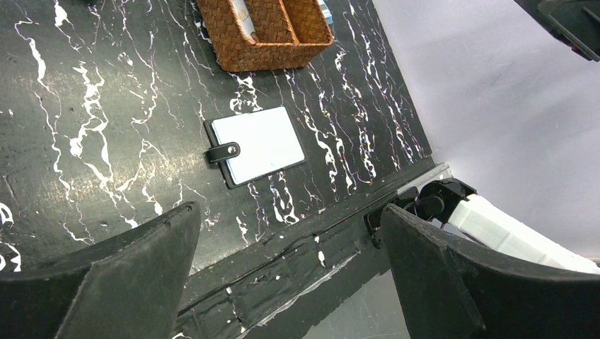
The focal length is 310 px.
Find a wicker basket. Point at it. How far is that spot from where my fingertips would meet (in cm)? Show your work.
Where the fingertips would meet: at (289, 209), depth ≈ 14.9 cm
Wicker basket: at (244, 51), depth ≈ 43.0 cm
Ahead = object depth − fingertip depth = 43.0 − 14.9 = 28.1 cm
Right of the fingertips ≈ -6.8 cm
Down from the fingertips ≈ -18.9 cm
Straight-line distance = √(ahead² + right² + down²) = √(28.1² + (-6.8)² + (-18.9)²) = 34.5 cm
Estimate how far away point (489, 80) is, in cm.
69.6
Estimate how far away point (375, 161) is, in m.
0.65
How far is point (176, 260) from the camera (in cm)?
11.9
